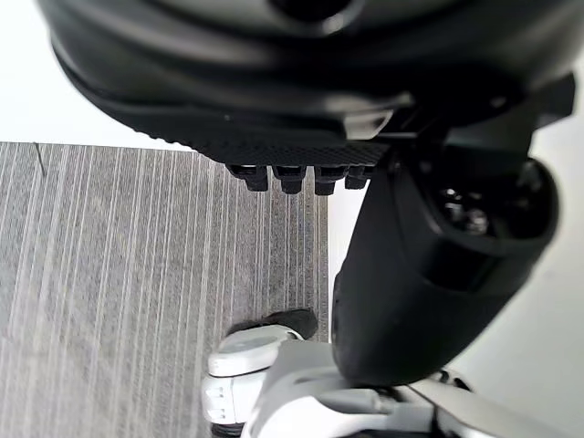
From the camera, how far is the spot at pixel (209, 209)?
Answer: The depth is 24.3 in.
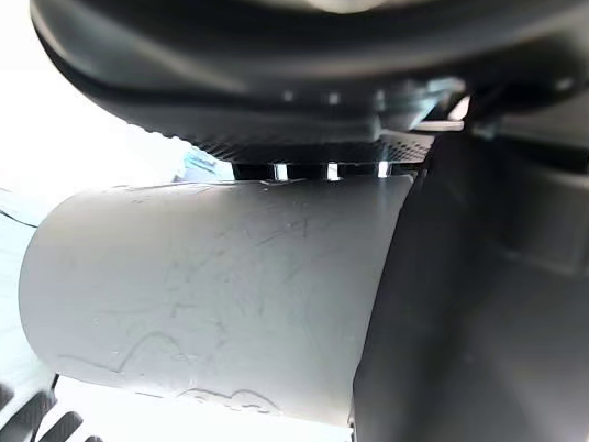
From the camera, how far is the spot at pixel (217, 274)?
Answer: The depth is 3.0 in.
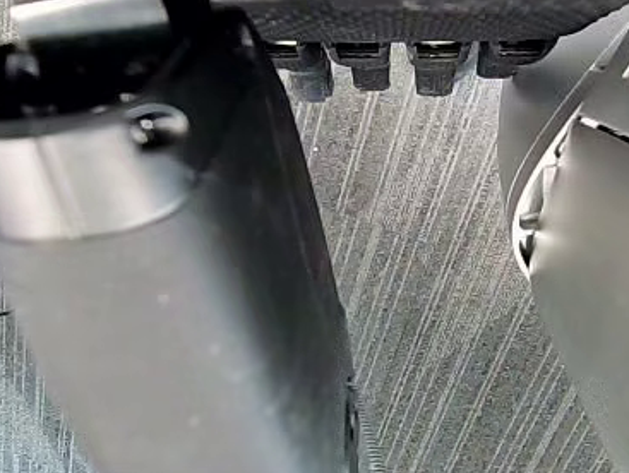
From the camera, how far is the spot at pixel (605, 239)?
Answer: The depth is 4.5 in.
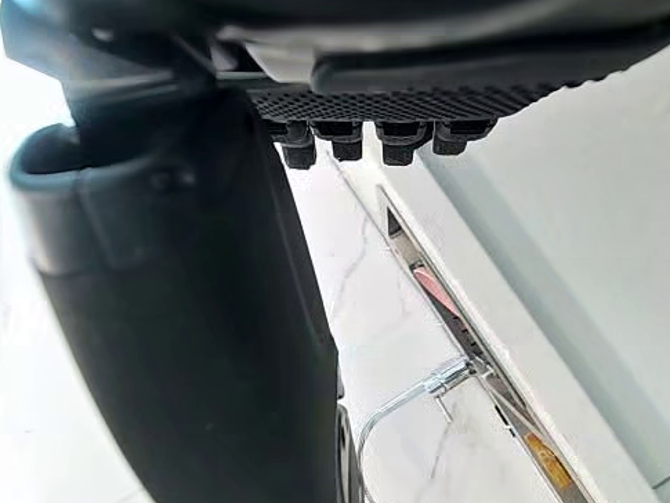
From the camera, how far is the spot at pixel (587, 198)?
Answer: The depth is 13.9 in.
